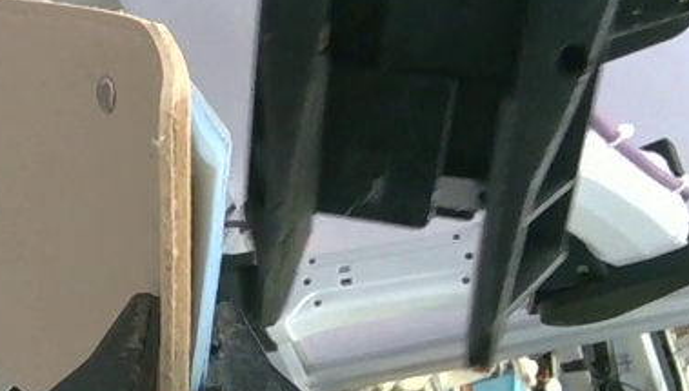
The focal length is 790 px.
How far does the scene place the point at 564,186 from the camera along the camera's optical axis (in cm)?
23.9

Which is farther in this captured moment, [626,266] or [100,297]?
[626,266]

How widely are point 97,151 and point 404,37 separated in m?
0.120

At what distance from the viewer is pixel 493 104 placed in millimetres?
249

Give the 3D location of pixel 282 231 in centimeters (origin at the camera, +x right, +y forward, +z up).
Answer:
(-1.7, 20.8, -1.0)

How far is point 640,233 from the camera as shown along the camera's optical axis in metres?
0.511

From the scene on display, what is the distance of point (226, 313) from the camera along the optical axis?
12.6cm

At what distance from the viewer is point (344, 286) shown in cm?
60.1

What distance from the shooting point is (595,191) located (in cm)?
46.6

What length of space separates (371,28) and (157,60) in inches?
5.01

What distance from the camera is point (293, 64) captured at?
21.9 cm

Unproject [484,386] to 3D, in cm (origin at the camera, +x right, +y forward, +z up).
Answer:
(25.1, 153.3, -35.7)

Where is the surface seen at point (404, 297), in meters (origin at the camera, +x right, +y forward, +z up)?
(0.041, 0.596, -0.075)

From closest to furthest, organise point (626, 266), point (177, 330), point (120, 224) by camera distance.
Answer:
point (177, 330) → point (120, 224) → point (626, 266)

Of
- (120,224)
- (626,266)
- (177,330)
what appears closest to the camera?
(177,330)

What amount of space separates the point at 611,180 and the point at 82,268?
36.8cm

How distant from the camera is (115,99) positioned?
0.137 metres

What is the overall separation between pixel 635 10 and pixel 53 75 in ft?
0.744

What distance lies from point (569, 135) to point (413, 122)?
44 millimetres

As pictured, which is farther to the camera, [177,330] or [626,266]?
[626,266]

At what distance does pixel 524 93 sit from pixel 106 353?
14.0cm

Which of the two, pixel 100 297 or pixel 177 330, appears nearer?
pixel 177 330

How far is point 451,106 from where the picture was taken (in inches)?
9.75
